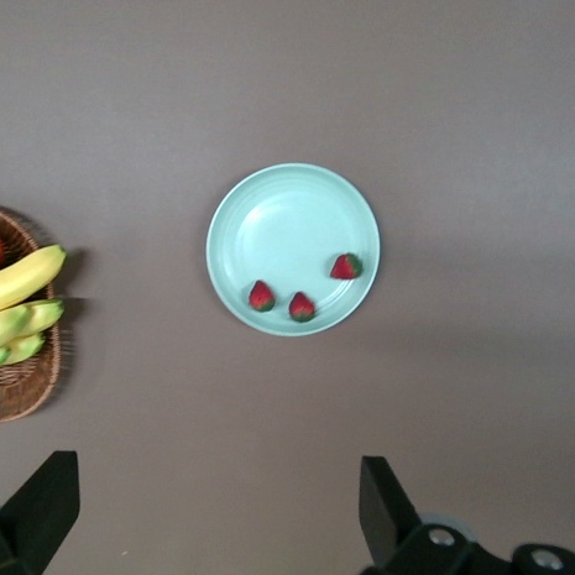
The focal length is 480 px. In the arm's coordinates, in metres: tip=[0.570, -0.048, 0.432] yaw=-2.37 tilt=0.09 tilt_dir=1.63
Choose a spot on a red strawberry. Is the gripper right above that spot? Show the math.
Red strawberry: at (261, 297)
Spot straight below the gripper: (262, 299)
Gap right in the image ≈ -0.001 m
Gap up in the image ≈ 0.003 m
Image right, in the arm's axes = (cos(yaw), sin(yaw)) = (cos(-2.37), sin(-2.37)) = (-0.717, -0.697)
Image up, in the arm's axes = (-sin(yaw), cos(yaw)) = (0.697, -0.717)
Move = gap right · image right + gap up · image up = -0.001 · (-0.717, -0.697) + 0.003 · (0.697, -0.717) = (0.003, -0.001) m
New position = tip + move = (0.570, -0.048) + (0.003, -0.001) = (0.573, -0.049) m
Length of the move = √(0.003² + (-0.001)²) = 0.003 m
Lined up (within 0.02 m)? 0.003 < 0.02, so yes
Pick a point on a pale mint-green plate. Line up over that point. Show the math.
Pale mint-green plate: at (283, 225)
Spot straight below the gripper: (262, 299)
Gap right in the image ≈ 0.025 m
Gap up in the image ≈ 0.086 m
Image right, in the arm's axes = (cos(yaw), sin(yaw)) = (cos(-2.37), sin(-2.37)) = (-0.717, -0.697)
Image up, in the arm's axes = (-sin(yaw), cos(yaw)) = (0.697, -0.717)
Move = gap right · image right + gap up · image up = 0.025 · (-0.717, -0.697) + 0.086 · (0.697, -0.717) = (0.042, -0.079) m
New position = tip + move = (0.570, -0.048) + (0.042, -0.079) = (0.612, -0.127) m
Length of the move = √(0.042² + (-0.079)²) = 0.089 m
Lined up already (within 0.02 m)? 0.089 ≥ 0.02, so no
